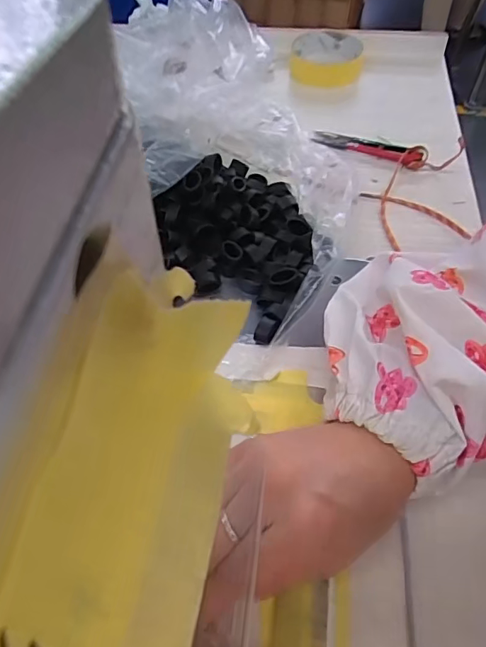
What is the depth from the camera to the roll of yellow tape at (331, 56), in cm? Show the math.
Opposite edges: (289, 59), (363, 59)
Actual size parallel to the image plane ≈ 8.4 cm
Apparent size = 363 − 289 = 74 px
Focal length ≈ 490 px
Depth = focal length × actual size / apparent size = 490 × 8.4 / 74 = 55.6 cm
